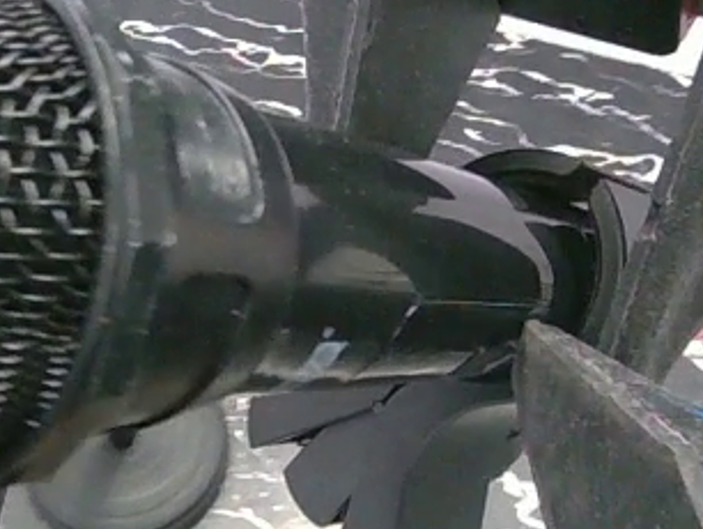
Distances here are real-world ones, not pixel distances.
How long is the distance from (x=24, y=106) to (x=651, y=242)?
93 millimetres

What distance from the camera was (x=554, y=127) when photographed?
683mm

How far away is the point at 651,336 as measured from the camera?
13.5cm

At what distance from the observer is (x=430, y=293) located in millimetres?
120

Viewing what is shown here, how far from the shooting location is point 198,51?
2.328 feet

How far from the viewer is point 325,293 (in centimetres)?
10.1

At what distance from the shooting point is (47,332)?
72 millimetres

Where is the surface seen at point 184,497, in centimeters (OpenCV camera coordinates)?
(-8.9, 12.3, 47.6)

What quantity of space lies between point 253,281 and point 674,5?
112mm

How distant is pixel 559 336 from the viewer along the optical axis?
5.41 inches

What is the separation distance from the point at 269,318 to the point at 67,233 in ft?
0.09

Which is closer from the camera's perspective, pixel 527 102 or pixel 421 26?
pixel 421 26

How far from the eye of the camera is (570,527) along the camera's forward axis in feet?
0.42

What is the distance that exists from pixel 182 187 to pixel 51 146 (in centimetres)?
1.3

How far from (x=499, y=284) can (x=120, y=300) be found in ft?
0.25

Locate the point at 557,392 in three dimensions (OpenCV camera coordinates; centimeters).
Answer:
(3.0, 1.8, 13.5)

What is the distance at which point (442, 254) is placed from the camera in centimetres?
12.3

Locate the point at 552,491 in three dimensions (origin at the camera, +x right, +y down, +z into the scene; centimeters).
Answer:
(3.0, 3.4, 13.8)

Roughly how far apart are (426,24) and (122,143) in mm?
103
